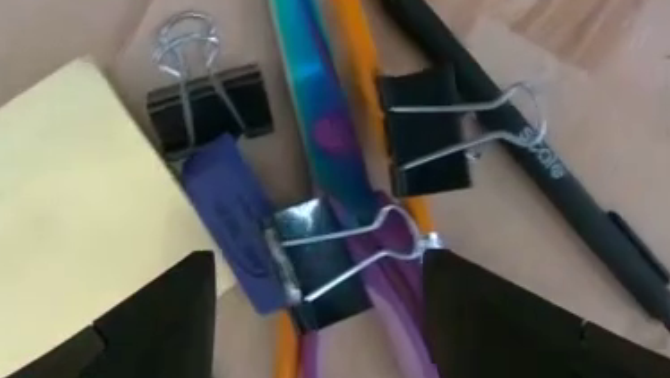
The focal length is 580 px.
1. How far into the scene is the point at (274, 120), counting from the camera? (Unit: centimetres)
The depth of the point at (274, 120) is 17.3 cm.
2. Out of the point at (665, 42) and the point at (31, 269), which is closer in?
Out of the point at (665, 42) and the point at (31, 269), closest to the camera is the point at (31, 269).
3. Can you tell how far the point at (307, 332) is from the camera? (Unit: centimetres)
From the viewpoint of this photo, the point at (307, 332) is 17.6 cm away.
4. Tell me the distance from the viewpoint to the point at (434, 29). (Unit: centimetres)
Along the camera's viewing axis, the point at (434, 29) is 17.3 cm out.
5. What is the distance between the camera and the point at (389, 65)? (Unit: centimetres)
The point at (389, 65) has a depth from the camera of 17.6 cm.
6. What's the camera's distance to the point at (357, 119)? (Unit: centimetres)
The photo places the point at (357, 119) at a depth of 17.6 cm.
